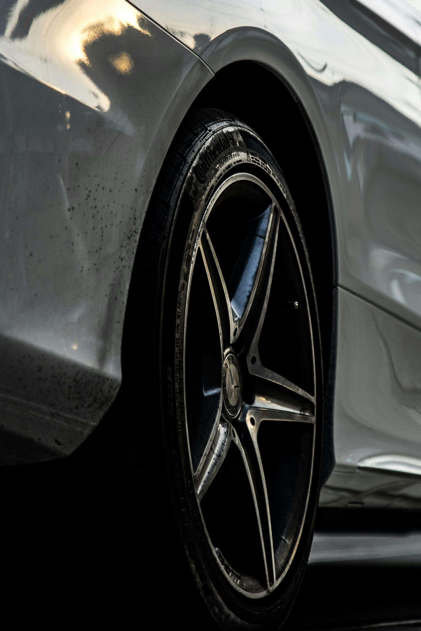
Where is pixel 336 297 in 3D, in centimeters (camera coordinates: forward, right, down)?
(261, 23, -3)

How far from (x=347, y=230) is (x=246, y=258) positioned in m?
0.29

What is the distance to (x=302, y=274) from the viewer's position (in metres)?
2.47

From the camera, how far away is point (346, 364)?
2.65 m

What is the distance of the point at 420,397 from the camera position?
296 centimetres

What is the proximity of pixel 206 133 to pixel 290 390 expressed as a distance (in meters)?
0.49

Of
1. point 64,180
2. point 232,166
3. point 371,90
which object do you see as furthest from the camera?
point 371,90

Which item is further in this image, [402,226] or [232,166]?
[402,226]

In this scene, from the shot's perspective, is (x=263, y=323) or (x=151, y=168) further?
(x=263, y=323)

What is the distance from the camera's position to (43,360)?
74.7 inches

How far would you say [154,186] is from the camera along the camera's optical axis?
212 cm

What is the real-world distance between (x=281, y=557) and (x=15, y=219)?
2.89 feet

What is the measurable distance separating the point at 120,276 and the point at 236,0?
55cm

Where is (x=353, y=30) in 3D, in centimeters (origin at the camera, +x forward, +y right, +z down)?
(278, 28, -56)

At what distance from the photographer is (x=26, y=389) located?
1.89 m

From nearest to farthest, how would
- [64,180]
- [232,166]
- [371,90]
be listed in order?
1. [64,180]
2. [232,166]
3. [371,90]

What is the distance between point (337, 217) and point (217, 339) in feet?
1.34

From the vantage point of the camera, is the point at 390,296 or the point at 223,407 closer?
the point at 223,407

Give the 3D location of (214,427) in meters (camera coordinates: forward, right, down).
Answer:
(2.27, 0.01, 0.17)

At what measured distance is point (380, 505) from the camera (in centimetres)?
301

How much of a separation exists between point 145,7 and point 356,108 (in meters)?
0.72

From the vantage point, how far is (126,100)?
200 centimetres

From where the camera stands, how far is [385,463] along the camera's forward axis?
280 cm
